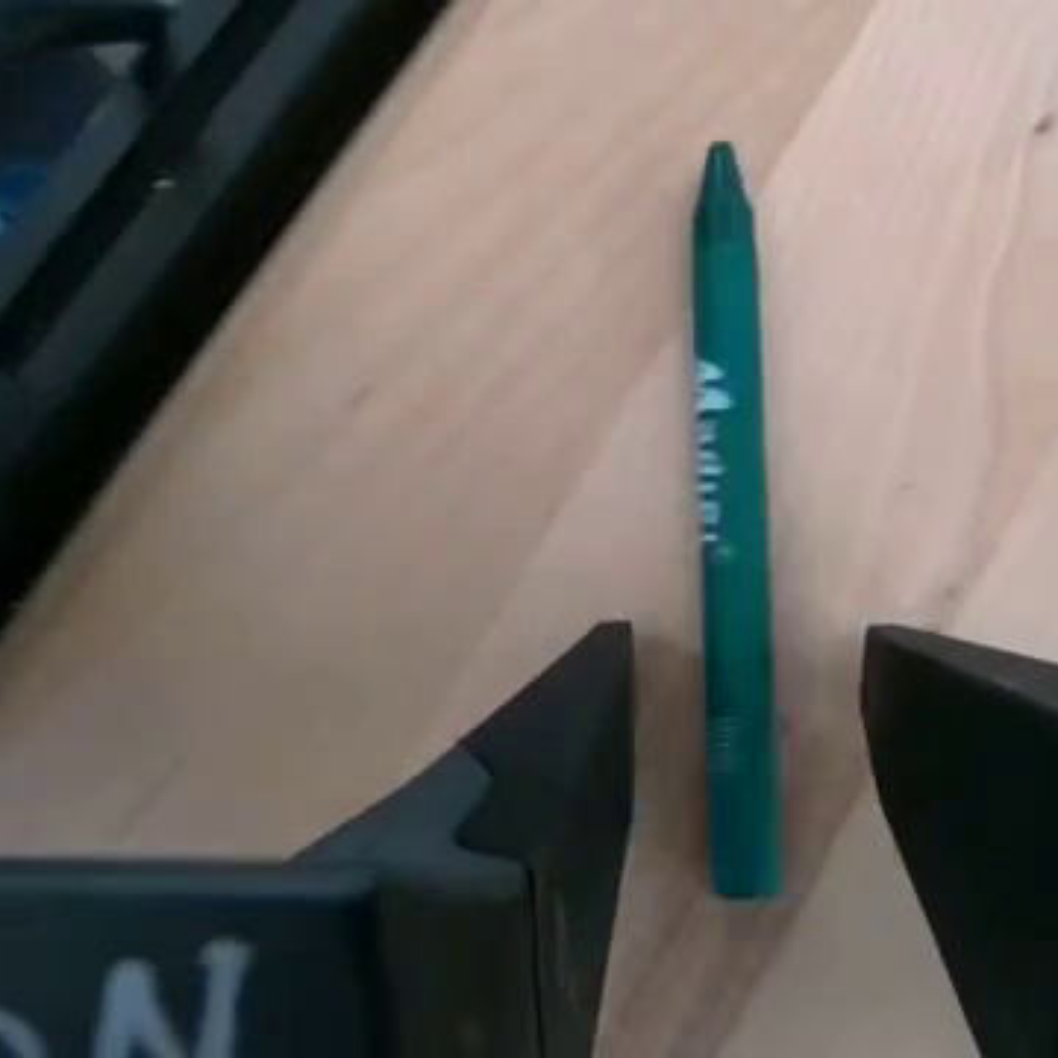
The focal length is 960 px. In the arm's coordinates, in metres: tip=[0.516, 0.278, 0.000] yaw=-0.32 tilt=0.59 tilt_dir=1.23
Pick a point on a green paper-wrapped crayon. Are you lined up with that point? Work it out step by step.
Green paper-wrapped crayon: at (730, 559)
Spot straight below the gripper: (753, 687)
Offset right in the picture ≈ -0.003 m
Offset up in the picture ≈ 0.014 m
Picture right, in the arm's axes = (cos(yaw), sin(yaw)) = (cos(-0.32), sin(-0.32)) = (0.949, -0.315)
Picture up, in the arm's axes = (-sin(yaw), cos(yaw)) = (0.315, 0.949)
Move = offset right · picture right + offset up · picture up = -0.003 · (0.949, -0.315) + 0.014 · (0.315, 0.949) = (0.002, 0.014) m
Goal = tip + move = (0.516, 0.278) + (0.002, 0.014) = (0.518, 0.292) m
Length of the move = √(0.002² + 0.014²) = 0.014 m
Lined up (within 0.02 m)? 0.014 < 0.02, so yes
